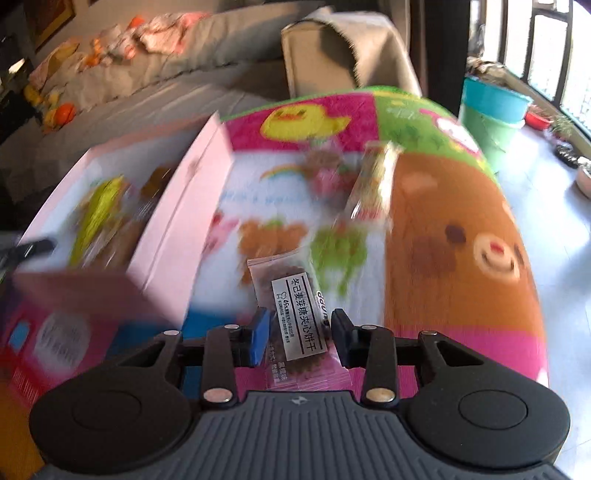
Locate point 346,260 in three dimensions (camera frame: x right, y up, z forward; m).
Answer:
(0.034, -0.008, 0.199)

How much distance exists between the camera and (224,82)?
79.7cm

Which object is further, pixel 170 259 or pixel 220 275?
pixel 220 275

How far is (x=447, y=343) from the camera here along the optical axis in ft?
0.25

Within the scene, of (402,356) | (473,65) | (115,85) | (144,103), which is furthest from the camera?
(473,65)

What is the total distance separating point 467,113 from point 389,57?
2.588ft

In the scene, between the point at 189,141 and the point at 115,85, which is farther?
the point at 115,85

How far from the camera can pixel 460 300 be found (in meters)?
0.16

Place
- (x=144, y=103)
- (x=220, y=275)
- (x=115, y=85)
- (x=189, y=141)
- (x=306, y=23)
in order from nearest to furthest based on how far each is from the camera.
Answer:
(x=220, y=275), (x=189, y=141), (x=306, y=23), (x=144, y=103), (x=115, y=85)

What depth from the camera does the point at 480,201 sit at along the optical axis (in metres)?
0.22

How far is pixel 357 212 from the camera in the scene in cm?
21.6

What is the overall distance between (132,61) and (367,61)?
1.34m

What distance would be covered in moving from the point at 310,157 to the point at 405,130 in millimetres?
131

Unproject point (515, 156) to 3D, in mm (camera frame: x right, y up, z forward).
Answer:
(1322, 569, 1223)

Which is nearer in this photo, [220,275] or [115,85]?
[220,275]

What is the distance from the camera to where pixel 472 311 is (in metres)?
0.15

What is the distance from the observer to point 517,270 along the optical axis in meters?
0.17

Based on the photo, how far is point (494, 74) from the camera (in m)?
2.10

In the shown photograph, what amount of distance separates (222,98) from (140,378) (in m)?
0.82

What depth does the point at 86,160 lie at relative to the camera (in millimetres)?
262

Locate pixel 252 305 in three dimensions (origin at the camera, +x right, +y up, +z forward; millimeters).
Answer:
(-32, -38, 185)

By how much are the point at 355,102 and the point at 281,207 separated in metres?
0.25
